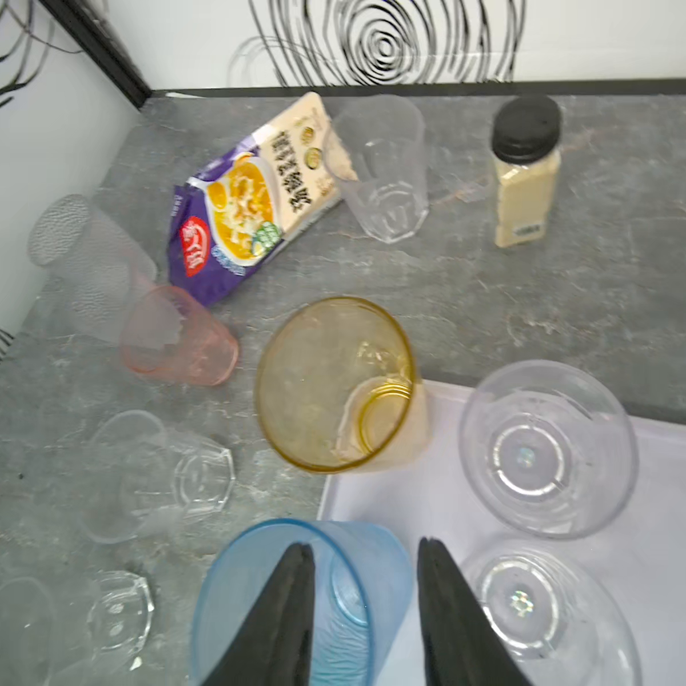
**Question:** To put the jar at the image centre by sliding the object itself, should it move left or right?
**Answer:** left

**Question:** Relative to the jar, is steering to the left a move toward or away from it?
**Answer:** away from

